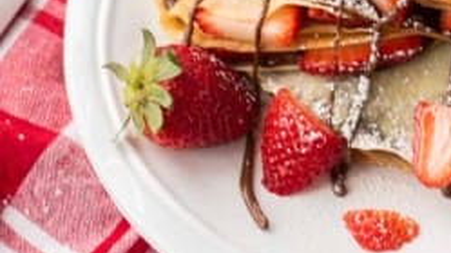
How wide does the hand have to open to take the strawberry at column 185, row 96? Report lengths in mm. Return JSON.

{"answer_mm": 35}

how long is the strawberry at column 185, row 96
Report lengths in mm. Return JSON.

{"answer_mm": 53}

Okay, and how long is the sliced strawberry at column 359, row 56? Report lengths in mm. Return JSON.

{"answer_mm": 43}

